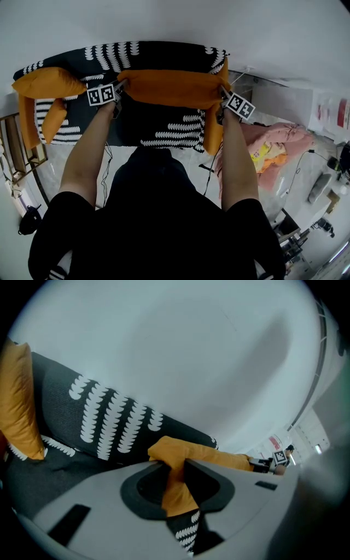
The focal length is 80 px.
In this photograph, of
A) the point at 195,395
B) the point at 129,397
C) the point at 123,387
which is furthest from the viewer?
the point at 195,395

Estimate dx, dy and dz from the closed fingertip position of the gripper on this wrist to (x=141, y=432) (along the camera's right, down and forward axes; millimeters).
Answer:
(-119, -13, 148)

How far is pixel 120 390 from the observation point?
8.84 inches

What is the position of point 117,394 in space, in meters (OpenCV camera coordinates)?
(-0.172, -0.074, 0.211)

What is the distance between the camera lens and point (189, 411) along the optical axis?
331 millimetres

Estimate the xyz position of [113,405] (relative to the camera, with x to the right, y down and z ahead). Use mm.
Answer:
(-175, -41, 201)

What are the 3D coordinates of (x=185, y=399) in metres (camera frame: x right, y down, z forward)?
(0.035, -0.073, 0.288)

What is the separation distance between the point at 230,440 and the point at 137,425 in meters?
0.726

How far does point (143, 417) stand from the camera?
0.252 meters

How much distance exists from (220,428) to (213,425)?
82 millimetres

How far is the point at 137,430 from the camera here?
251 millimetres

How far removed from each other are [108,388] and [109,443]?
17.7 centimetres

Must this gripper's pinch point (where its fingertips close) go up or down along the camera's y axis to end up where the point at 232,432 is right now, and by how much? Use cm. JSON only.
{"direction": "down", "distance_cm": 4.4}

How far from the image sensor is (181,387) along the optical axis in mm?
253

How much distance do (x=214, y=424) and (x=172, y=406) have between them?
0.270m

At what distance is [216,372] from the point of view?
0.750 ft

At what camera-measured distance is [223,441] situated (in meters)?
0.611

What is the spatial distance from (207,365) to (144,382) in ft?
0.634

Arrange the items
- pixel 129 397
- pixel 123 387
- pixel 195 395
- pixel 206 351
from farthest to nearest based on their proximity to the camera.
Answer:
1. pixel 195 395
2. pixel 129 397
3. pixel 123 387
4. pixel 206 351

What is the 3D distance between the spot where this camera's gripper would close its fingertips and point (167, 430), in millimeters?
197

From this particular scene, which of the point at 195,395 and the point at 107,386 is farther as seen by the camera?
the point at 195,395

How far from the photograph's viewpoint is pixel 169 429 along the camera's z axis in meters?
0.310

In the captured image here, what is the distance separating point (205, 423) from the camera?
405mm

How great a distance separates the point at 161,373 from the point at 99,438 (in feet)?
0.924

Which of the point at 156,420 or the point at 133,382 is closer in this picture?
the point at 133,382

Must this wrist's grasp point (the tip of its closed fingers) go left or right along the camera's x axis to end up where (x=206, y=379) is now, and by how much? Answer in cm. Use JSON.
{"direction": "right", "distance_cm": 9.5}
